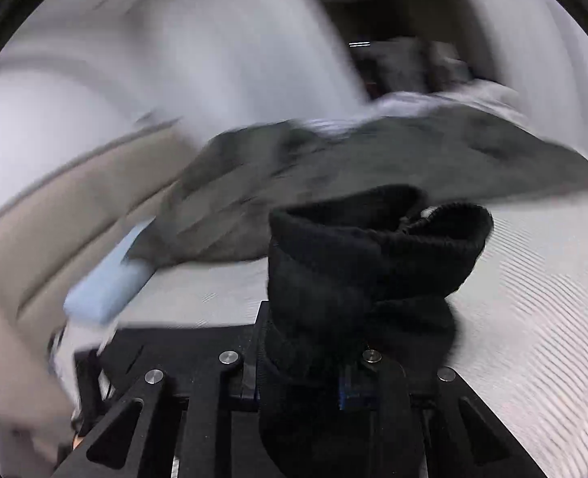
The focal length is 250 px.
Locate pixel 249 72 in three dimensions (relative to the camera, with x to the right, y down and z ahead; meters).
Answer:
(-0.388, -1.475, 1.802)

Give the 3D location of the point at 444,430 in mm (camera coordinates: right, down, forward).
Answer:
(41, 52, 42)

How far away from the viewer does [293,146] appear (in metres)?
0.960

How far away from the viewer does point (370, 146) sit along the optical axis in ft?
2.524

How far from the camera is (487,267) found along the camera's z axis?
32.3 centimetres

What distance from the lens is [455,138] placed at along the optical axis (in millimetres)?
593

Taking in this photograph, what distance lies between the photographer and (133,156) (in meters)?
1.721

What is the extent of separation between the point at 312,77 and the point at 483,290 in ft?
6.542

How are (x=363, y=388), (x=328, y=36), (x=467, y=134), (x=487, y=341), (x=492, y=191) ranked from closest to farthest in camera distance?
(x=363, y=388)
(x=487, y=341)
(x=492, y=191)
(x=467, y=134)
(x=328, y=36)

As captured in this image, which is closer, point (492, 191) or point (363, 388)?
point (363, 388)

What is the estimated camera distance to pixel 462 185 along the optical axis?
509mm

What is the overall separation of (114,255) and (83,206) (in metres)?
0.734

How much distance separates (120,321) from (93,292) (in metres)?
0.215

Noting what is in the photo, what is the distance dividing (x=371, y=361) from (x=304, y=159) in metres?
0.847

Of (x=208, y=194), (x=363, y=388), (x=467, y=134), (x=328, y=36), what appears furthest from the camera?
(x=328, y=36)

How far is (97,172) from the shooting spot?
1398mm

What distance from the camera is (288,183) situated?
80.9 centimetres

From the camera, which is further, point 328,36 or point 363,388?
point 328,36

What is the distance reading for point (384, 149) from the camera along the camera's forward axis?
2.396ft

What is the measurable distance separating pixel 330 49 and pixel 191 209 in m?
1.655

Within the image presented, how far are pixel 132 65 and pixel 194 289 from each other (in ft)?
8.528

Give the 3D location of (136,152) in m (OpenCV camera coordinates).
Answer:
(-1.367, -0.763, 1.744)

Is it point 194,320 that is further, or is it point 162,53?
point 162,53
